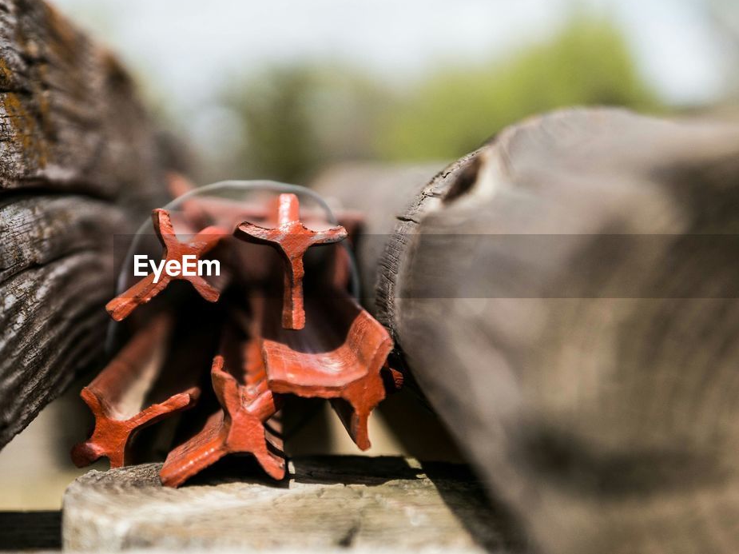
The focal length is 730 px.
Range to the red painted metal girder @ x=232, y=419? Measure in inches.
10.5 inches.

